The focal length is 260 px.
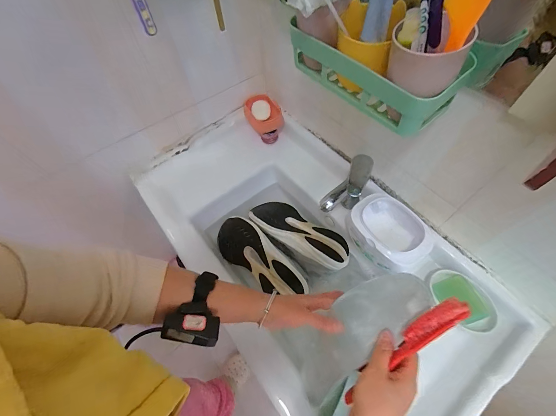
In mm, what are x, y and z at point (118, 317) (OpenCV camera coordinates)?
(-198, 135, 323)

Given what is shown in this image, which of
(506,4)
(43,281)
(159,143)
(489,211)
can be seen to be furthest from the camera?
(159,143)

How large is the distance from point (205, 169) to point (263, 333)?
47.4 centimetres

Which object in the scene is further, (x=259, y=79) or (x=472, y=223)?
(x=259, y=79)

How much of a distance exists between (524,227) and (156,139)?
79.0 cm

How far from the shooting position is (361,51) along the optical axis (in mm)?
329

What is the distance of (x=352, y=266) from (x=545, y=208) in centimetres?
36.2

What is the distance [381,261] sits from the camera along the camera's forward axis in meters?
0.524

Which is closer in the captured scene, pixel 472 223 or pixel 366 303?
pixel 366 303

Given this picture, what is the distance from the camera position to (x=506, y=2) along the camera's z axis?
28.8 cm

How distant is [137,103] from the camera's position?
622 millimetres

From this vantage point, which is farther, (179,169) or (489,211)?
(179,169)

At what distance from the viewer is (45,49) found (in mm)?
505

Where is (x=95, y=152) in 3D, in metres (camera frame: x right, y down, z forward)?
(-0.442, -0.134, 0.631)

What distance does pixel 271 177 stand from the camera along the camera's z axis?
743 mm

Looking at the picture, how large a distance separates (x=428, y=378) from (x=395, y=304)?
0.222 m

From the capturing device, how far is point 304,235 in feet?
2.058

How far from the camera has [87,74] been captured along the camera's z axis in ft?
1.811

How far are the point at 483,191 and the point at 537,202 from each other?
0.068 m

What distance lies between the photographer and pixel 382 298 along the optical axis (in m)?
0.390

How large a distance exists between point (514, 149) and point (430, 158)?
0.118 metres

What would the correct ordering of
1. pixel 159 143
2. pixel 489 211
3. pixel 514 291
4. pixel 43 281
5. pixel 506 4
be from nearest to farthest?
pixel 43 281 < pixel 506 4 < pixel 489 211 < pixel 514 291 < pixel 159 143

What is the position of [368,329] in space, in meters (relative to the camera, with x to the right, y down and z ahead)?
(0.132, 0.176, 0.377)
